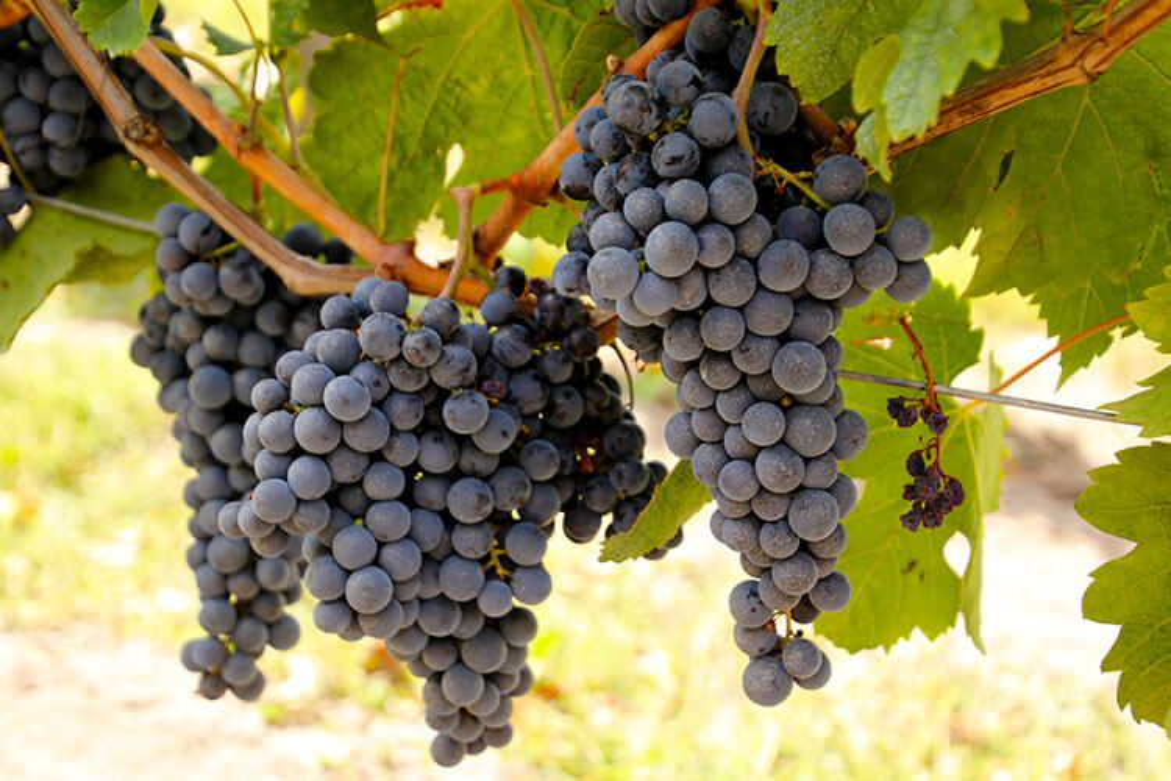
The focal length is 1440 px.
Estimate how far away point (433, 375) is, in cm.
42.2
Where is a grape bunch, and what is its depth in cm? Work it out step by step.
Pixel: (441, 480)
Opposite edges: (436, 761), (450, 302)
Size in pixels = √((450 − 436)² + (761 − 302)²) = 459 px
True size ≈ 13.8 cm
Distance = focal length × true size ÷ size in pixels = 1440 × 13.8 ÷ 459 = 43.3 cm
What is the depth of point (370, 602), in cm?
41.3
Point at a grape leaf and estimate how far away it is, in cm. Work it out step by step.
Pixel: (873, 525)
Opposite edges: (901, 638), (936, 285)
Size in pixels = √((936 − 901)² + (638 − 285)²) = 355 px
True size ≈ 12.8 cm
Distance = focal length × true size ÷ size in pixels = 1440 × 12.8 ÷ 355 = 51.9 cm
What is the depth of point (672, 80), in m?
0.37
